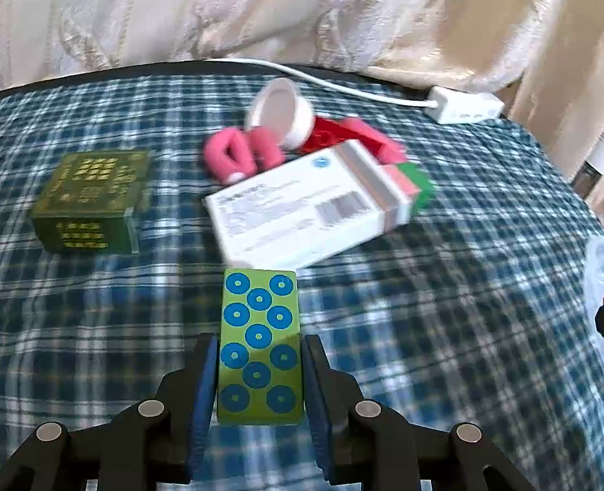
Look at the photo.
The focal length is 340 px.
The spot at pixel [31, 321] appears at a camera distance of 5 inches.
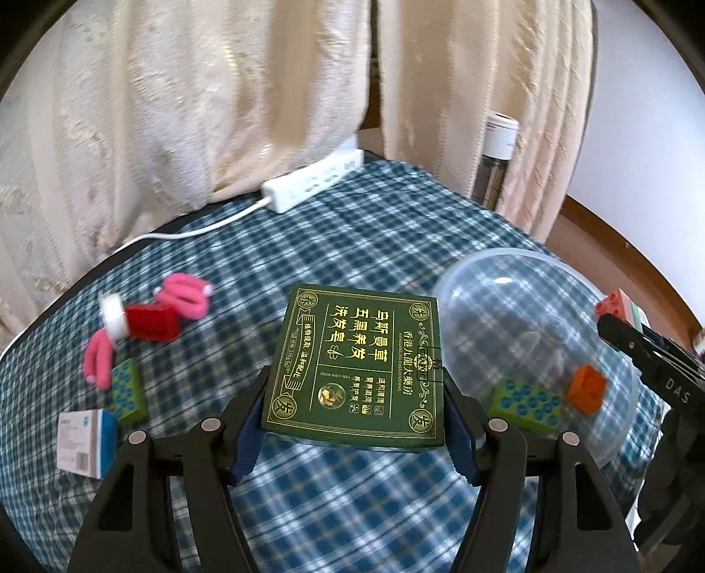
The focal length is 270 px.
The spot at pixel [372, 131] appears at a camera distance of 19 inches.
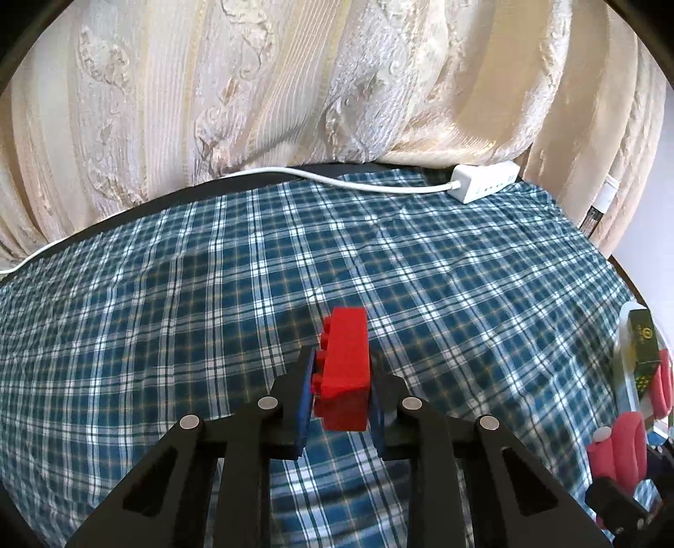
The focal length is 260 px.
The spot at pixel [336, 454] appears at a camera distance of 5 inches.
